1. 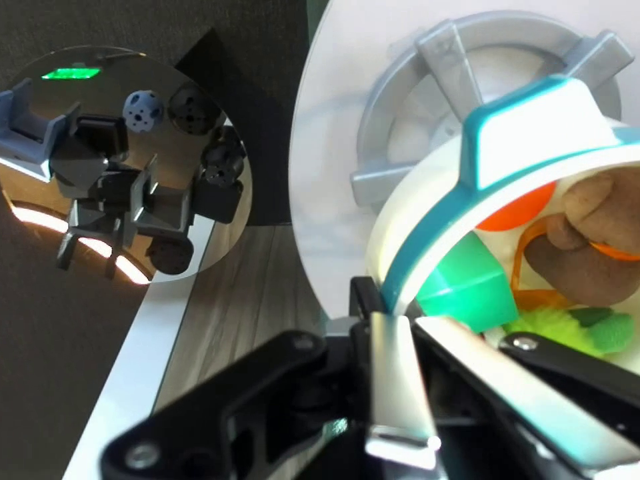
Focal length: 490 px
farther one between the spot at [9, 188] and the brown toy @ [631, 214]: spot at [9, 188]
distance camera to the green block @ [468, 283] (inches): 6.7
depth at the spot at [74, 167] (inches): 30.6
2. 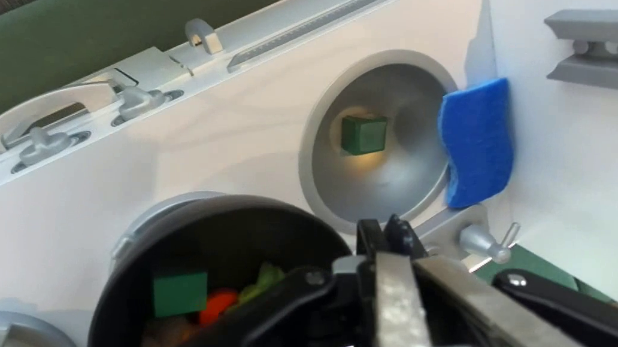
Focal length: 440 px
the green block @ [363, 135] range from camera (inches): 16.2
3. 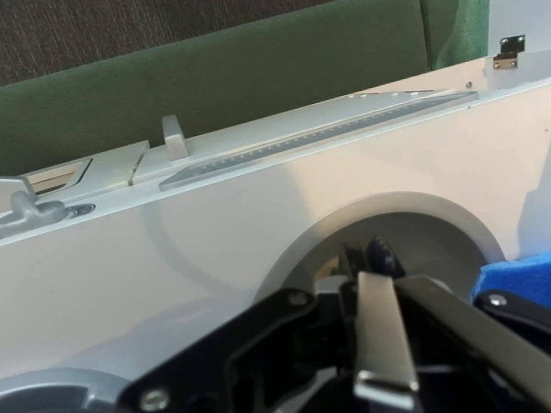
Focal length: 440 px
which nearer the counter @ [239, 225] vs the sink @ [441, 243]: counter
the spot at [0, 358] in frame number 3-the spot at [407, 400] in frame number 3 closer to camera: spot at [407, 400] in frame number 3
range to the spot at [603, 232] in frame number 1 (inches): 6.8
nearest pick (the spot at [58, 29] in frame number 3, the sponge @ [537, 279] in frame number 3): sponge @ [537, 279] in frame number 3
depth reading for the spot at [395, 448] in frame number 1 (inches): 3.1
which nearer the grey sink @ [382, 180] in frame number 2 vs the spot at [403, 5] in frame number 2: spot at [403, 5] in frame number 2
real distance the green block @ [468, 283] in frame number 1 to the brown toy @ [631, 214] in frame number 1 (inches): 2.2
